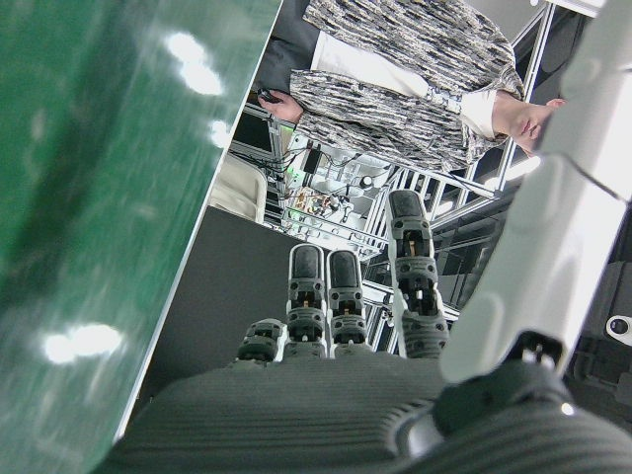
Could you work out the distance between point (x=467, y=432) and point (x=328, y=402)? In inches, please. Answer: They're about 1.1 inches apart.
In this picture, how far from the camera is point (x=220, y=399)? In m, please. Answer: I'd estimate 0.095 meters.
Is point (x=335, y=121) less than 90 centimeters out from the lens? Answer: Nope
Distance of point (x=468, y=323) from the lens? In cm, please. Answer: 8.8 centimeters.
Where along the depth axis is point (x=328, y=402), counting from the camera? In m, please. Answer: The camera is 0.093 meters from point (x=328, y=402).
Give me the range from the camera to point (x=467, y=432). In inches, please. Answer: I'd say 3.0 inches.
